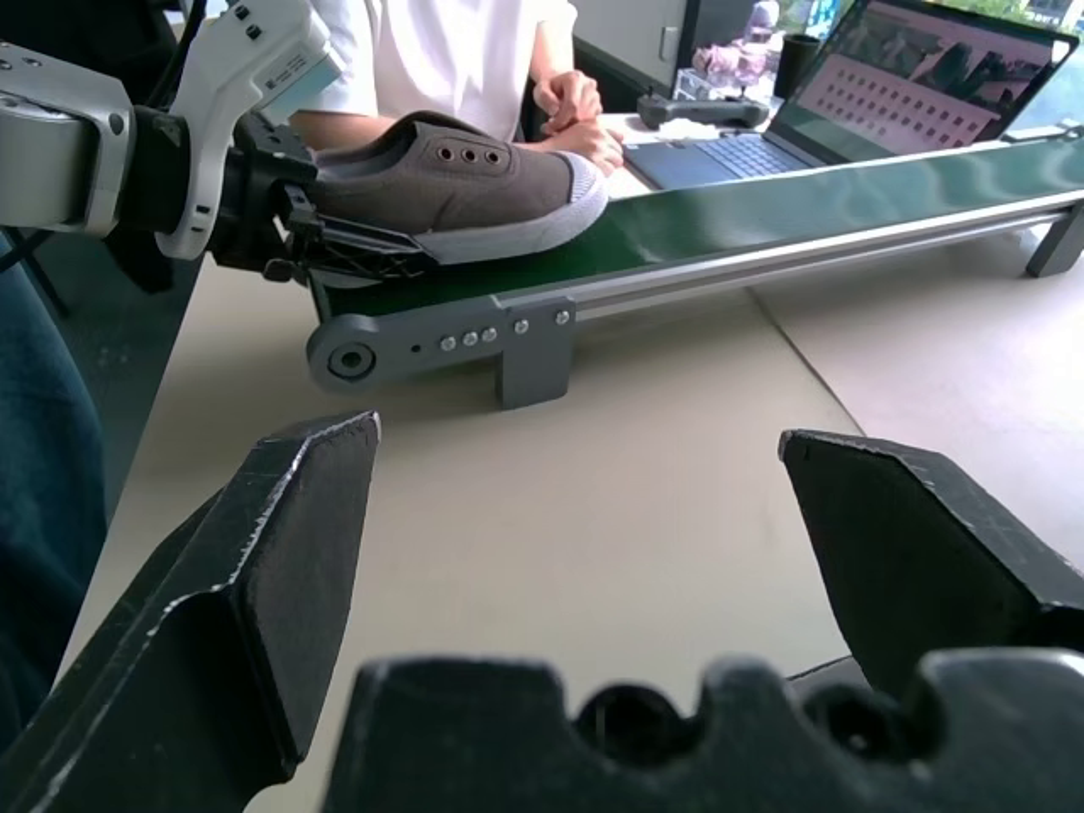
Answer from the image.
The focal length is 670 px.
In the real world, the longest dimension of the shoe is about 13.5 cm.
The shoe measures 6.4 cm across.
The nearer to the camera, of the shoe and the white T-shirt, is the shoe.
